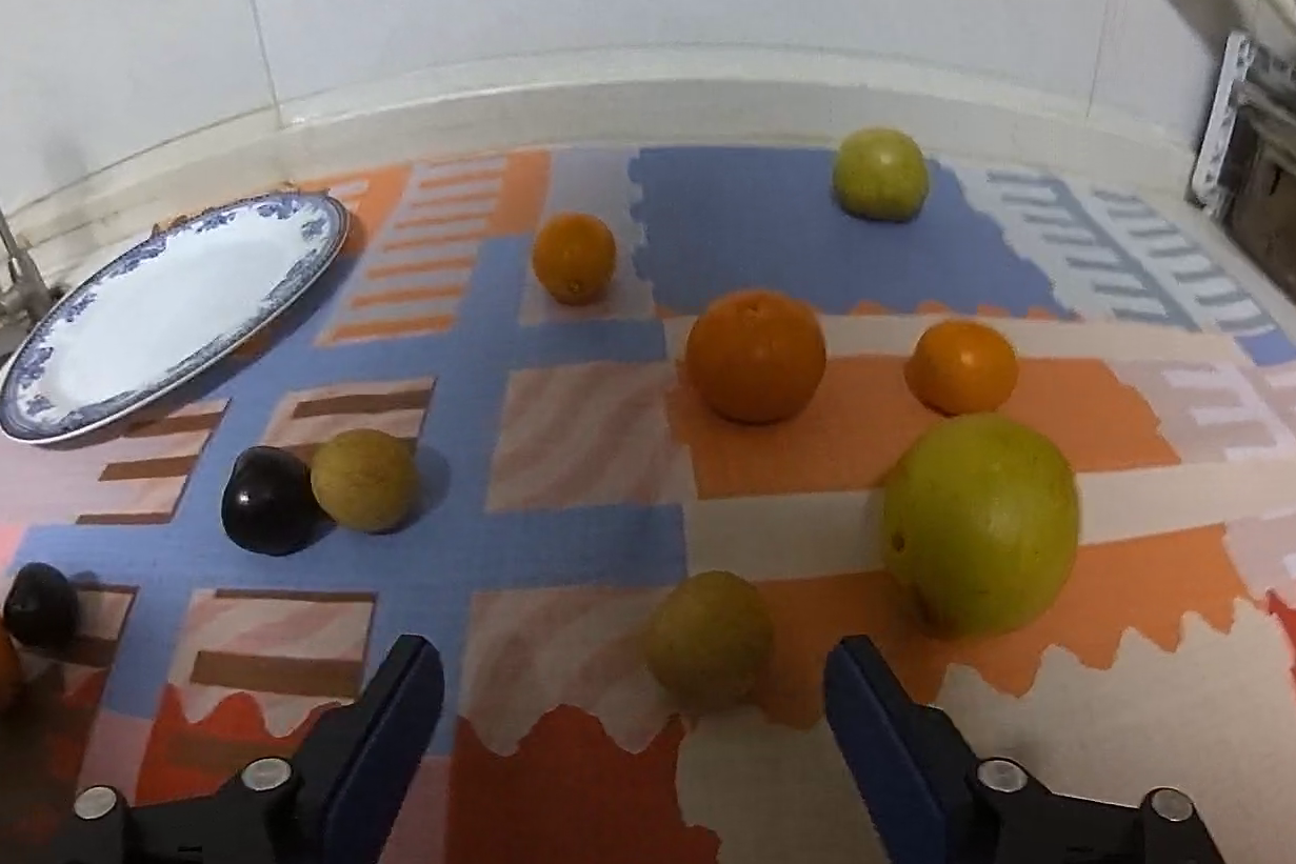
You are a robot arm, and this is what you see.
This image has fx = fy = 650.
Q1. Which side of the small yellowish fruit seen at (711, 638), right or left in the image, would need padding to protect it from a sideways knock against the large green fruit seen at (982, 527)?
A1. right

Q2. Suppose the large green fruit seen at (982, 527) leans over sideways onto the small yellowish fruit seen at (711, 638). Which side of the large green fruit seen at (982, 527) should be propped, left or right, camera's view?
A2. left

